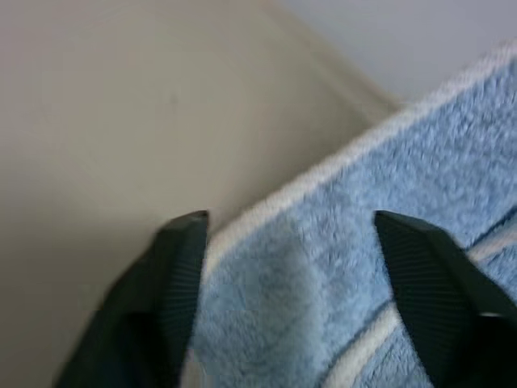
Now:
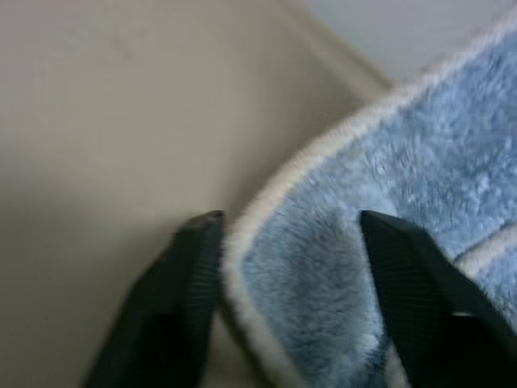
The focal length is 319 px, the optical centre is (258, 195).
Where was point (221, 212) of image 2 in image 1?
on the gripper
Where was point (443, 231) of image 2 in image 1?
hidden
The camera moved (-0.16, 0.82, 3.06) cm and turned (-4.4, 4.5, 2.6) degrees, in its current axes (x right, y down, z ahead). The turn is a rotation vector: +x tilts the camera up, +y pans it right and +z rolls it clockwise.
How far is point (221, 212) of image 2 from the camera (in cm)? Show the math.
Match in image 1: it moves with the camera, so can't triangulate
Depth by eye ≈ 9.9 cm
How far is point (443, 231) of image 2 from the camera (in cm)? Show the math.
Match in image 1: hidden, so can't triangulate
Depth by eye ≈ 12.0 cm
